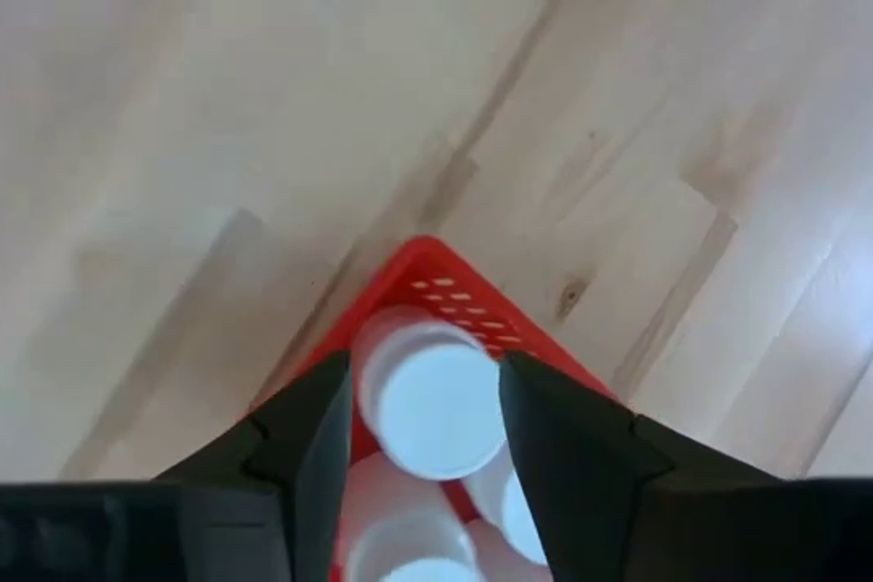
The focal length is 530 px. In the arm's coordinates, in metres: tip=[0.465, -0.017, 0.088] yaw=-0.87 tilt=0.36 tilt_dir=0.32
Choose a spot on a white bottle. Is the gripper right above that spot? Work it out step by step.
White bottle: pixel (429, 371)
Where the gripper would land: (384, 327)
Error right in the picture: about 0.006 m
Error up in the picture: about -0.007 m
Picture right, in the arm's axes = (cos(yaw), sin(yaw)) = (cos(-0.87), sin(-0.87)) = (0.645, -0.764)
Picture up, in the arm's axes = (-sin(yaw), cos(yaw)) = (0.764, 0.645)
Move = error right * picture right + error up * picture up = 0.006 * (0.645, -0.764) + (-0.007) * (0.764, 0.645) = (-0.001, -0.009) m
Goal = tip + move = (0.465, -0.017) + (-0.001, -0.009) = (0.464, -0.026) m
Length of the move = sqrt((-0.001)^2 + (-0.009)^2) = 0.009 m
Lined up (within 0.02 m)? 0.009 < 0.02, so yes
